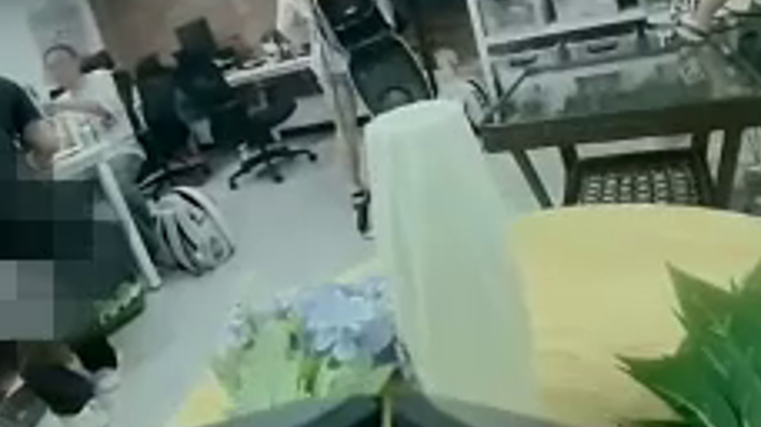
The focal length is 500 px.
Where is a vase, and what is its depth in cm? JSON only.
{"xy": [445, 265], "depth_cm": 22.5}
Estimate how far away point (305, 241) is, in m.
2.50
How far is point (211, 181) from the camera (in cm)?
396.8
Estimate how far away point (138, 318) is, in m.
2.13
